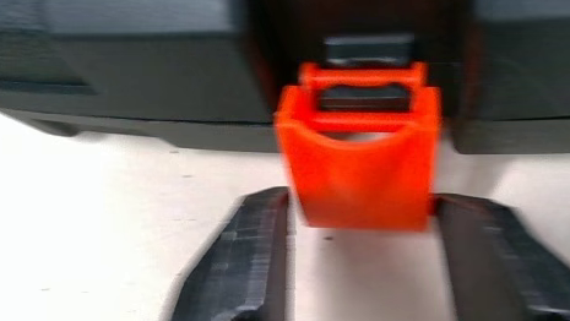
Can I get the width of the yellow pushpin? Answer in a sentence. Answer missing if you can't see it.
missing
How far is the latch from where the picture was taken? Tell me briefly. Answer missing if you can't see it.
9 cm.
